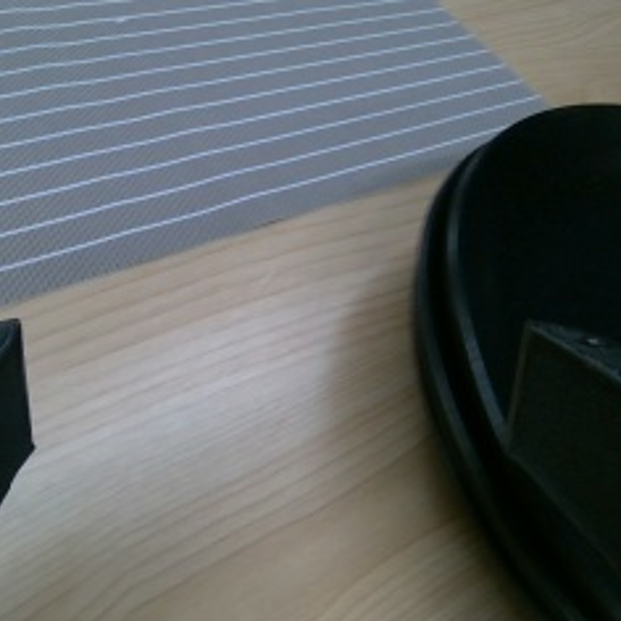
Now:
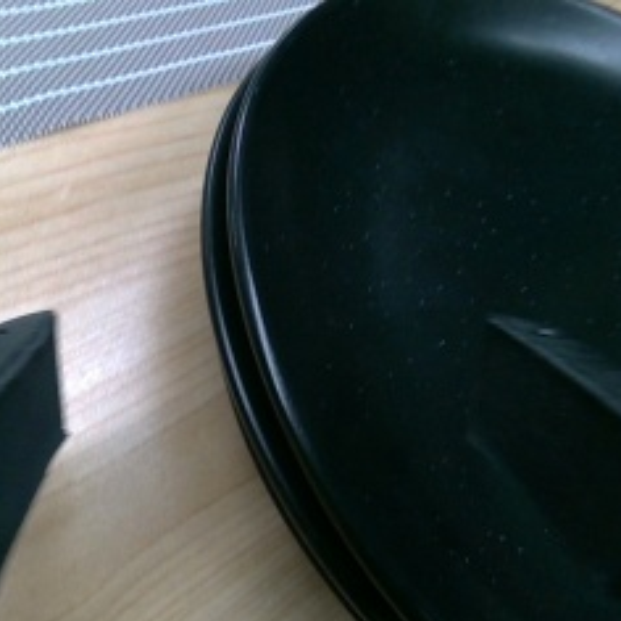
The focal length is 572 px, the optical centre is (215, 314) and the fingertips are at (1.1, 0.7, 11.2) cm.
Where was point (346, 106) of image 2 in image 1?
[509, 215]
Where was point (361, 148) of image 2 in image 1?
[522, 249]
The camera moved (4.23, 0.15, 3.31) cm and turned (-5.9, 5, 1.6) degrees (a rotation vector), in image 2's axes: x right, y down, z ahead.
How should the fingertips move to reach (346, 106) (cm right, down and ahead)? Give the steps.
In image 1: (509, 215)
Lens distortion: small
Without the rotation = (509, 215) rotated by (5.9, -5, -1.6) degrees = (451, 151)
Parallax in x = 451 − 346 = 105 px
Pixels from centre = 451 − 215 = 236 px
Depth = (focal length × move right − pixels from centre × move ahead) ÷ parallax = (572 × 4.23 − 236 × 3.31) ÷ 105 = (2419.56 − 781.16) ÷ 105 = 1638.4 ÷ 105 = 15.6 cm
Right of the camera = (x − centre x) × depth ÷ focal length = (346 − 215) × 15.6 ÷ 572 = 3.6 cm
Down from the camera = (y − centre y) × depth ÷ focal length = (106 − 314) × 15.6 ÷ 572 = -5.7 cm
Offset = (right, down, depth) − fingertips = (3.6, -5.7, 15.6) − (1.1, 0.7, 11.2) = (2.5, -6.4, 4.4) cm
Between the fingers? no
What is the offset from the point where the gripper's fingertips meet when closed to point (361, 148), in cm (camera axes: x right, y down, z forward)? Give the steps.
In image 1: (522, 249)
Lens distortion: small
Without the rotation = (522, 249) rotated by (5.9, -5, -1.6) degrees = (462, 185)
Parallax in x = 462 − 361 = 101 px
Pixels from centre = 462 − 215 = 247 px
Depth = (focal length × move right − pixels from centre × move ahead) ÷ parallax = (572 × 4.23 − 247 × 3.31) ÷ 101 = (2419.56 − 817.57) ÷ 101 = 1601.99 ÷ 101 = 15.9 cm
Right of the camera = (x − centre x) × depth ÷ focal length = (361 − 215) × 15.9 ÷ 572 = 4.1 cm
Down from the camera = (y − centre y) × depth ÷ focal length = (148 − 314) × 15.9 ÷ 572 = -4.6 cm
Offset = (right, down, depth) − fingertips = (4.1, -4.6, 15.9) − (1.1, 0.7, 11.2) = (3.0, -5.3, 4.7) cm
Between the fingers? no
